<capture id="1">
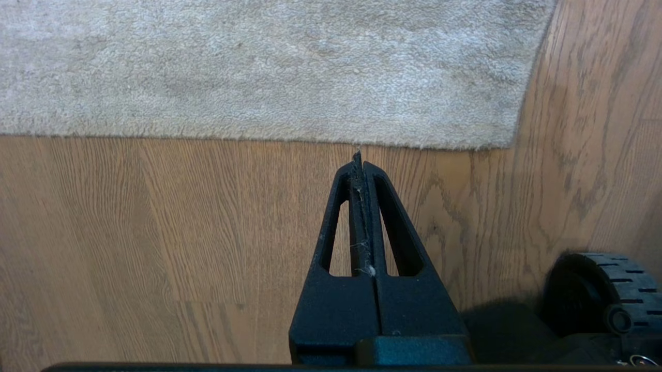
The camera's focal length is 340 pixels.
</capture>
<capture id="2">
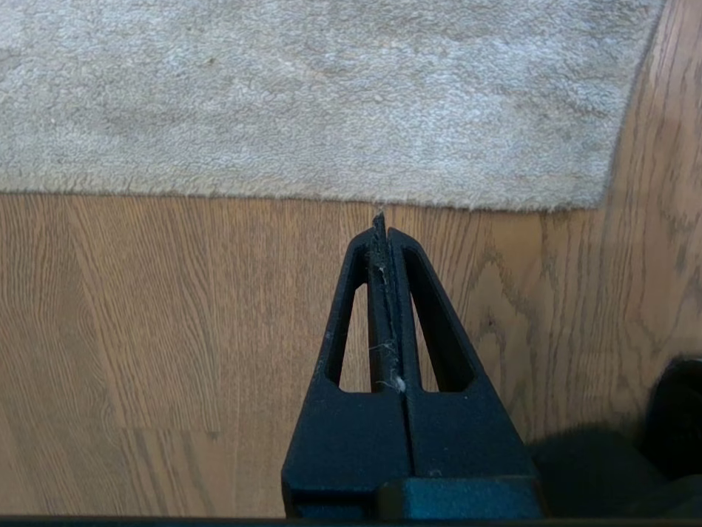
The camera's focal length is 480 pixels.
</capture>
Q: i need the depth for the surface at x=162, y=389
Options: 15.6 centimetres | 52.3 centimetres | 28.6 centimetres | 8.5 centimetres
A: 52.3 centimetres
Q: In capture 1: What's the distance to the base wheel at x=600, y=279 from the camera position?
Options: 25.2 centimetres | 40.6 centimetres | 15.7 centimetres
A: 40.6 centimetres
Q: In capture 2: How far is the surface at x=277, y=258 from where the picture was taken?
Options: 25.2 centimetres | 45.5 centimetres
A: 45.5 centimetres
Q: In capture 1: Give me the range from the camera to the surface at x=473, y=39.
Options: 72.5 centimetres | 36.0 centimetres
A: 36.0 centimetres
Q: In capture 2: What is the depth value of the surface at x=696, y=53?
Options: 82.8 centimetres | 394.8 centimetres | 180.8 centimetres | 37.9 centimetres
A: 37.9 centimetres
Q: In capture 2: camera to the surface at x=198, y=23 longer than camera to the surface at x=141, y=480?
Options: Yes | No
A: No
